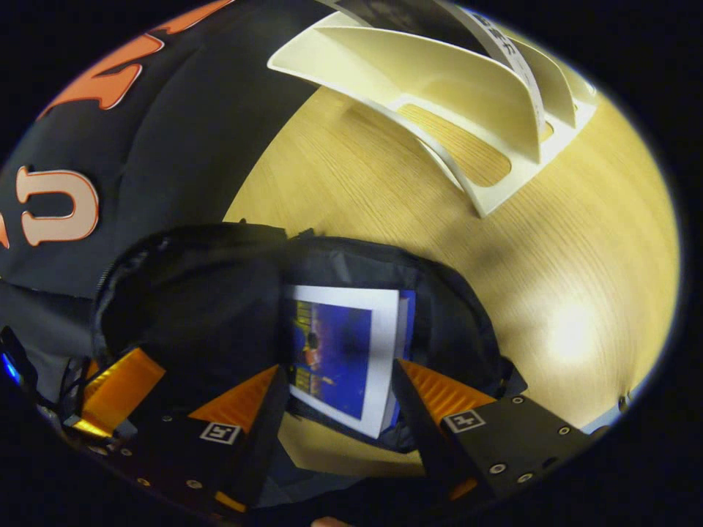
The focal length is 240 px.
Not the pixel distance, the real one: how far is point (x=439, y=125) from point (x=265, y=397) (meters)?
approx. 0.318 m
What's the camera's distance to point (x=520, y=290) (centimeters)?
approx. 16.0 cm
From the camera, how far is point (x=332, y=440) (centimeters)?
approx. 26.4 cm
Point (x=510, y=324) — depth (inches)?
approx. 6.3 in
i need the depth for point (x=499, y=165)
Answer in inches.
approx. 6.9 in
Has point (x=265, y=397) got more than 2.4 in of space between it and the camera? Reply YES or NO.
YES
